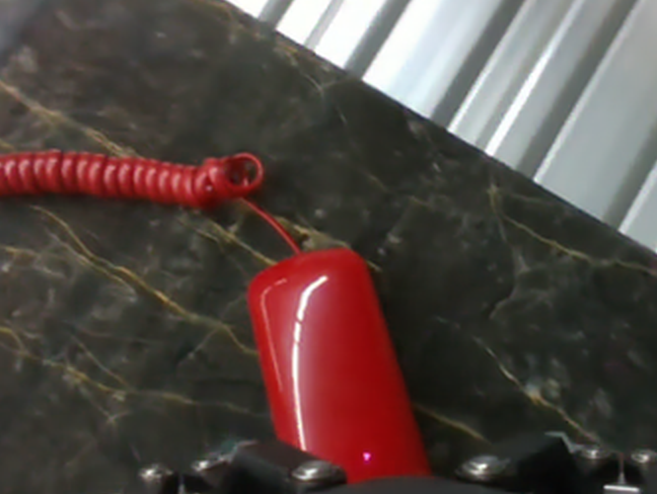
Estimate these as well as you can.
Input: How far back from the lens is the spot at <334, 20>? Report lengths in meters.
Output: Approximately 0.360 meters.
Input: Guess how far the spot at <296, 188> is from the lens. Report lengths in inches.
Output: Approximately 13.9 inches.
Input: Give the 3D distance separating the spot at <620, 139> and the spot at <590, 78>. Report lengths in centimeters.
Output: Approximately 2.8 centimeters.
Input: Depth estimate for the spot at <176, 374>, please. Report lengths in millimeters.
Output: Approximately 347 millimeters.
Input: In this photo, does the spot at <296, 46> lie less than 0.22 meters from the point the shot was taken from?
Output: No.
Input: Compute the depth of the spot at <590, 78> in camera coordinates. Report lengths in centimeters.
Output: Approximately 35.6 centimeters.
